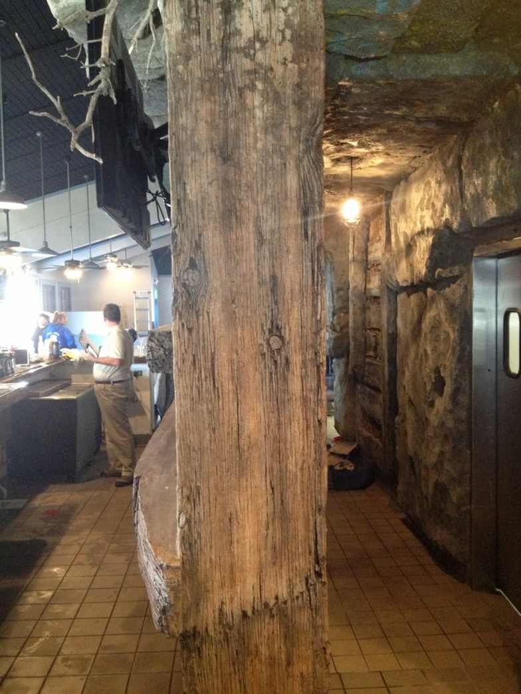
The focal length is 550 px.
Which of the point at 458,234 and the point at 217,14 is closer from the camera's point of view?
the point at 217,14

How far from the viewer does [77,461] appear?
6.11 metres

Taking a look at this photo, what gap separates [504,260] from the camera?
3.34 meters

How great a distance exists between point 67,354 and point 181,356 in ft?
22.4

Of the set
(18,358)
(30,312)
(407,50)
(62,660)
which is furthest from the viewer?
(30,312)

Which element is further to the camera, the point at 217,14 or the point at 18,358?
the point at 18,358

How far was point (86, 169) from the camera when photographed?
9.26 metres

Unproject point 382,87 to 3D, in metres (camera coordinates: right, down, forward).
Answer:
(0.50, -1.07, 2.29)

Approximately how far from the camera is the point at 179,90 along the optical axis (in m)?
1.36

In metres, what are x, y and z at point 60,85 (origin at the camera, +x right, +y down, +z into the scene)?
(-2.07, -2.72, 5.76)

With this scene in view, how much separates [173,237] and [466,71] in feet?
4.99

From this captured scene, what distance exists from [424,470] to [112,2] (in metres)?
3.53

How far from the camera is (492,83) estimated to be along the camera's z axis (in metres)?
2.27

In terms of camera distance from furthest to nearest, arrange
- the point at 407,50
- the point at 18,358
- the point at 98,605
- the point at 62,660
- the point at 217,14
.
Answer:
the point at 18,358 → the point at 98,605 → the point at 62,660 → the point at 407,50 → the point at 217,14

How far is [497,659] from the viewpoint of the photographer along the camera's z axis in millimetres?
2932

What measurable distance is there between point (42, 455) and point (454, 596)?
14.7 feet

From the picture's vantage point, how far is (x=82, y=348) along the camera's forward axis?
11.9 meters

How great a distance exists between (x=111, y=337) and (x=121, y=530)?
7.26 ft

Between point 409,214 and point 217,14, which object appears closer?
point 217,14

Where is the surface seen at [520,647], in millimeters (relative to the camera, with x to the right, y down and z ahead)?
(1416, 1639, 3025)

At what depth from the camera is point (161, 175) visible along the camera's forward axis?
4082mm

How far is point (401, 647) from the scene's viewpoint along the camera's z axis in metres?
3.05

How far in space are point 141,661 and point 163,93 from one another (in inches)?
155
